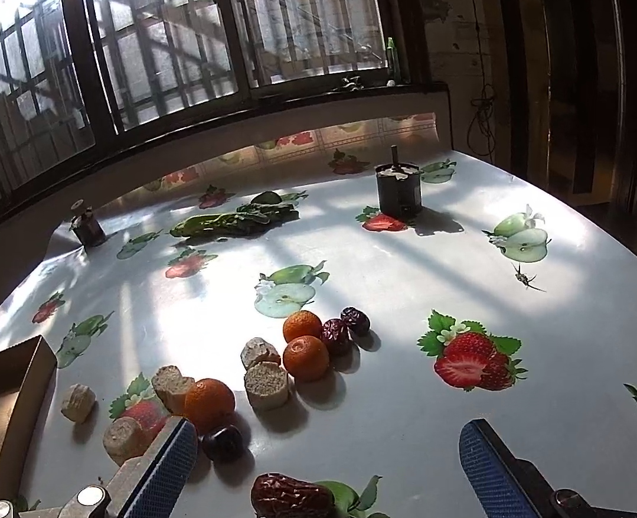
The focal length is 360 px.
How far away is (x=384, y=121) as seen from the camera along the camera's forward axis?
2.270 ft

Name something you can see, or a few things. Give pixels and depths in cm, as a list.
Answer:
- date [291, 498]: 15.4 cm

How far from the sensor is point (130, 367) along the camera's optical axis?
11.84 inches

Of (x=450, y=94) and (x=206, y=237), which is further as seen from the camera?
(x=450, y=94)

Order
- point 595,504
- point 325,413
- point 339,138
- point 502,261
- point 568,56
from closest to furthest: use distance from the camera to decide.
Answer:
1. point 595,504
2. point 325,413
3. point 502,261
4. point 339,138
5. point 568,56

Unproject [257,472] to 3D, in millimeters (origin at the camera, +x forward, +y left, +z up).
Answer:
(193, 39, -130)

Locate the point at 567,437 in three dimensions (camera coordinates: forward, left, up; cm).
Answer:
(16.5, -15.5, -10.3)

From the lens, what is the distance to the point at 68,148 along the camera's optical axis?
1354 mm

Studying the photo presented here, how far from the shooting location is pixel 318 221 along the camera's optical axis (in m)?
0.499

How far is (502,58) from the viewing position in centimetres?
117.1

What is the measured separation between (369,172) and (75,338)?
1.809 ft

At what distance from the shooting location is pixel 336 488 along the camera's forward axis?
0.578 feet

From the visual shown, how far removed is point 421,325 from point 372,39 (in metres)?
1.411

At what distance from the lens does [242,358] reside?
257 mm

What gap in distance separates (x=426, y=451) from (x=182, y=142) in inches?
53.06

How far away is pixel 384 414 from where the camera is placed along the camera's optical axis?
21.6cm

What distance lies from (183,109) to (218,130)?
237 millimetres

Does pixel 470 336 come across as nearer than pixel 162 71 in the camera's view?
Yes
